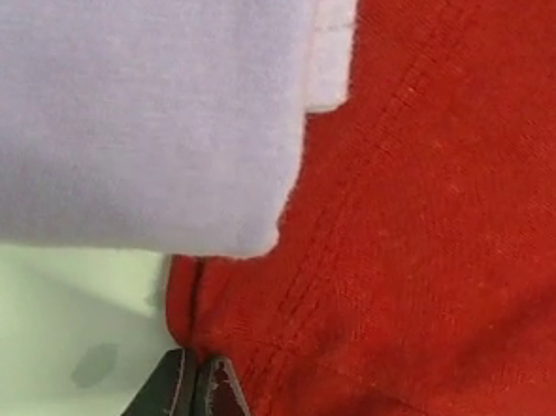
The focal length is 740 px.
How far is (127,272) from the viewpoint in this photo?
0.456ft

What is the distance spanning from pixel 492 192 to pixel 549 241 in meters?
0.019

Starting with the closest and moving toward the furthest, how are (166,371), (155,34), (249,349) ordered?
(155,34), (166,371), (249,349)

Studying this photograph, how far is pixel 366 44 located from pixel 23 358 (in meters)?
0.088

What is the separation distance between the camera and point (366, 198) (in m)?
0.146

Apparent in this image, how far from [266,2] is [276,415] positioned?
90 millimetres

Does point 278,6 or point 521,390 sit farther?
point 521,390

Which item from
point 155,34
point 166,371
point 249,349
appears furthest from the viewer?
point 249,349

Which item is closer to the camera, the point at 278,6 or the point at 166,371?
the point at 278,6

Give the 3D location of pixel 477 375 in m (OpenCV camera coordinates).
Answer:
(0.044, 0.037, 0.162)

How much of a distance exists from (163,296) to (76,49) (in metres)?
0.059

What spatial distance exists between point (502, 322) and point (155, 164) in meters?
0.092

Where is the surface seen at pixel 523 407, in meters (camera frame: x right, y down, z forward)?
(0.057, 0.046, 0.171)

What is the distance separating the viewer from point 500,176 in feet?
0.501

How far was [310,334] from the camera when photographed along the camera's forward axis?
0.151 m

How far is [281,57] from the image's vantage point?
0.346 ft

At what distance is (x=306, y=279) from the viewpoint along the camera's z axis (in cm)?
14.8

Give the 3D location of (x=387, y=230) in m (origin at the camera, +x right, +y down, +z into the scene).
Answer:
(0.022, 0.005, 0.149)

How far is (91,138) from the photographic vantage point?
0.335 ft

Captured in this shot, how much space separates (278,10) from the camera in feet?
0.339

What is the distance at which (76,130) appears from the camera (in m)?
0.101

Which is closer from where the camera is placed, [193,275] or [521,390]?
[193,275]

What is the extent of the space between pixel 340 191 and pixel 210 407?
0.054 meters
